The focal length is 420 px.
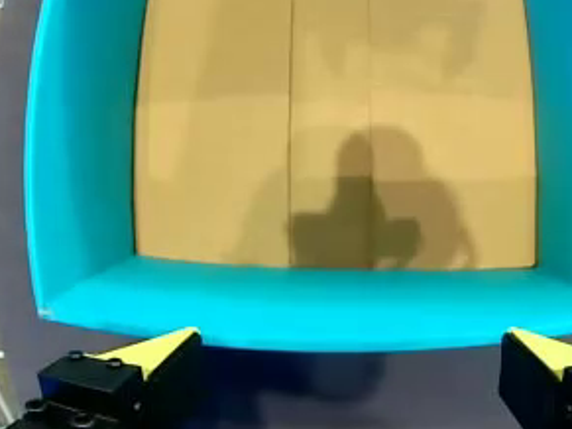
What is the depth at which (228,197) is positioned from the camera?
0.349m

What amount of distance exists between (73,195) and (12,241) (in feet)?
0.681

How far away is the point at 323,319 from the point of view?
23.2 centimetres

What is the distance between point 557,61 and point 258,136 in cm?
25.0

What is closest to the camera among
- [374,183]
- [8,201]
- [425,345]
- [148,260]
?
[425,345]

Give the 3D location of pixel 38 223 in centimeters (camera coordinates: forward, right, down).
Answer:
(23.6, -16.2, 0.9)

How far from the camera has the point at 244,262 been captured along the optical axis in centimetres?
35.1

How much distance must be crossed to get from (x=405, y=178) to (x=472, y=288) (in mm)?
105

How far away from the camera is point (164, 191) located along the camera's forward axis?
1.174ft

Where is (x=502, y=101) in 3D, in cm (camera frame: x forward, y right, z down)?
(30.6, 18.0, -9.4)

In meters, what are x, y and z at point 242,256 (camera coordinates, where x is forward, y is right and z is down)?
(0.351, -0.037, 0.036)

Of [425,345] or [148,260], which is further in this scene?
[148,260]

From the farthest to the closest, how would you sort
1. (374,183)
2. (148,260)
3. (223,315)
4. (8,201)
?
(8,201), (148,260), (374,183), (223,315)

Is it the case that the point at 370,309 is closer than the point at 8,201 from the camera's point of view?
Yes

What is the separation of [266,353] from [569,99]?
326 mm

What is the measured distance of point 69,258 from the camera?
0.879 ft

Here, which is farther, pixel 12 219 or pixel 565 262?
pixel 12 219

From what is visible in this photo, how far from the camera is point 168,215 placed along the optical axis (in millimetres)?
359

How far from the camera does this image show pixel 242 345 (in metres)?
0.215

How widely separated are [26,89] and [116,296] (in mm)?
281

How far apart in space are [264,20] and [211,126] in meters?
0.102

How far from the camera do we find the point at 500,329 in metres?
0.195

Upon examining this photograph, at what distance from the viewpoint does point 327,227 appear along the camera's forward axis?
0.338 meters
